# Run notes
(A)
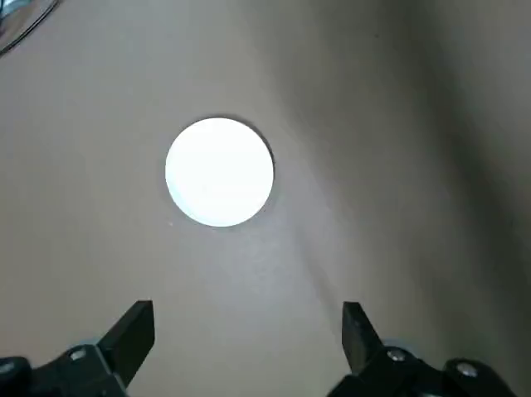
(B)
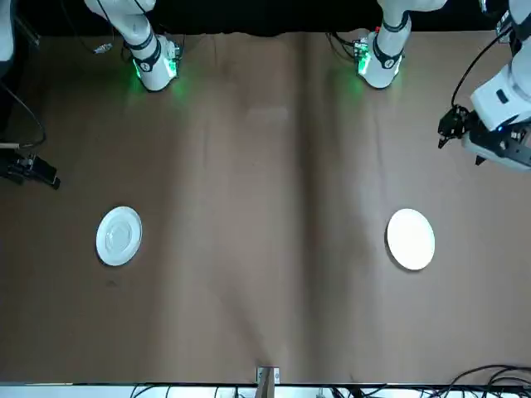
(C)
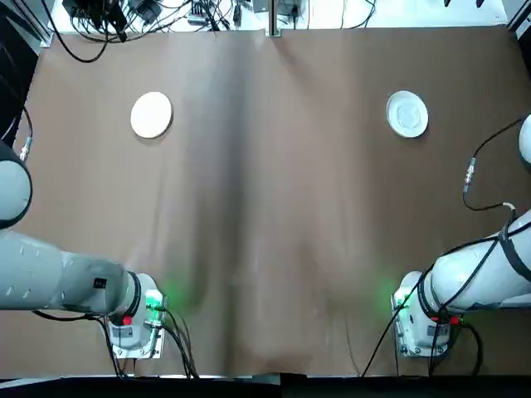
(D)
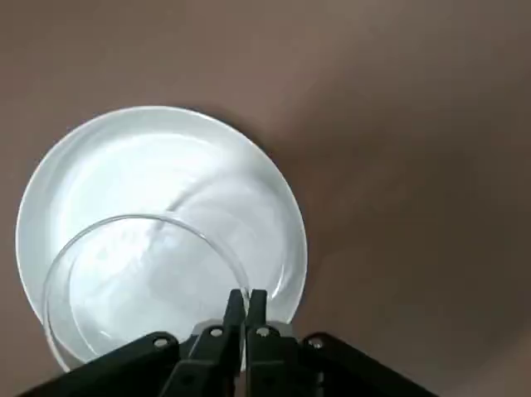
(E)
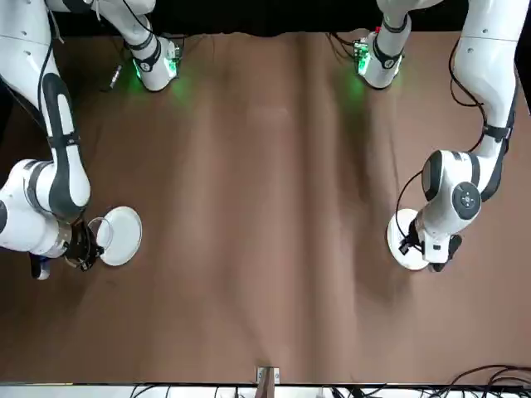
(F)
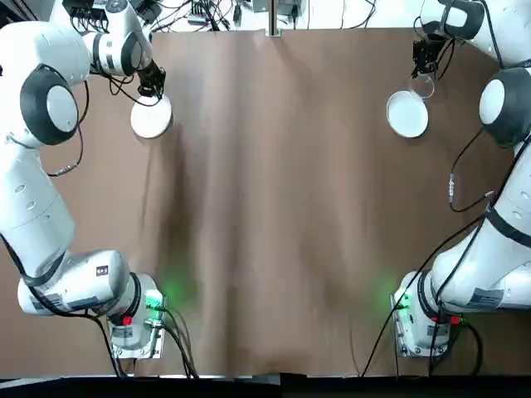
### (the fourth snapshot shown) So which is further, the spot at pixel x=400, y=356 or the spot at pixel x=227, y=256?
spot at pixel x=400, y=356

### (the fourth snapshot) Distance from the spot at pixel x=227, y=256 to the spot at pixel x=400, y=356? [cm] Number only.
14.8

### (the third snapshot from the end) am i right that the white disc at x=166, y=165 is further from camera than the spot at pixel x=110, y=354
Yep.

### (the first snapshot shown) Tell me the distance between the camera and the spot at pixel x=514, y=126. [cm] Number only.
53.1

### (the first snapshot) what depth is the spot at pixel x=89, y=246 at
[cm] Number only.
59.9

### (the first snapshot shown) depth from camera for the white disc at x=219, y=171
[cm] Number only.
56.0

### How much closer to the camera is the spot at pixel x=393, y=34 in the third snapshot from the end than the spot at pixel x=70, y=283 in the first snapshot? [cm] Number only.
41.5

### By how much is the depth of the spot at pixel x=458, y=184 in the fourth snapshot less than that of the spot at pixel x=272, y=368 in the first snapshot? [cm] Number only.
41.6

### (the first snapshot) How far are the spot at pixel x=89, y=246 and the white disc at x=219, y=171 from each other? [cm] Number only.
28.7

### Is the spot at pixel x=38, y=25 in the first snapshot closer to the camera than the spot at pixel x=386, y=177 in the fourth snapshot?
Nope.

